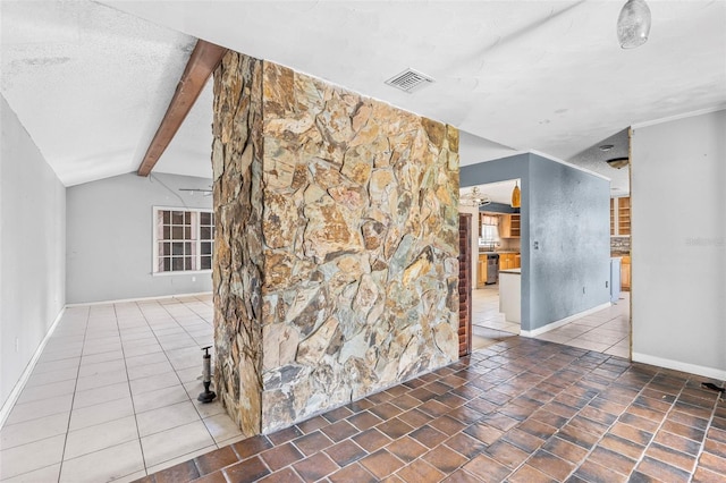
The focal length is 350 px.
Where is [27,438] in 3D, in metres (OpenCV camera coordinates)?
(-2.16, 1.27, 2.26)

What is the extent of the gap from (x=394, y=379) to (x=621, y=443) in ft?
5.10

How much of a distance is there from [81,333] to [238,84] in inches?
171

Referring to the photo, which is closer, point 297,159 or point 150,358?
point 297,159

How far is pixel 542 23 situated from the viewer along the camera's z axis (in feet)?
6.34

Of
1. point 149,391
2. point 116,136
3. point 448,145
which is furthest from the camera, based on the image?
point 116,136

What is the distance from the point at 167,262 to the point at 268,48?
6648 millimetres

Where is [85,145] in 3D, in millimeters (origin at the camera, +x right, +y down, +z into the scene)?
(-3450, -1192, 4367)

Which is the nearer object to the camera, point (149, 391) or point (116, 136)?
point (149, 391)

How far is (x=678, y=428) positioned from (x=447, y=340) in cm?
173

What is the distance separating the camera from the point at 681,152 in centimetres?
344

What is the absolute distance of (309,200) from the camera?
238cm

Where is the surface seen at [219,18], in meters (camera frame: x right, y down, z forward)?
(-0.75, -1.17, 1.85)

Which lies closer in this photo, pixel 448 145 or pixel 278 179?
pixel 278 179

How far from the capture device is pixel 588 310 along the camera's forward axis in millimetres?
5777

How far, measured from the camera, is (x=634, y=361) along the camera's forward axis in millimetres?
3646

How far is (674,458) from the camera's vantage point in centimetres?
202

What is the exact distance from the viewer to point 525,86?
273 cm

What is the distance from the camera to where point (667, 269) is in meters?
3.53

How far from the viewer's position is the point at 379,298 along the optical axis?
2.83 m

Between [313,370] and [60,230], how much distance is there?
595 centimetres

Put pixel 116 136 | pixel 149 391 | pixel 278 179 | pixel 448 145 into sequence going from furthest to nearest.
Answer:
pixel 116 136
pixel 448 145
pixel 149 391
pixel 278 179

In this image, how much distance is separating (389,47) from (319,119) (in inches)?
25.8
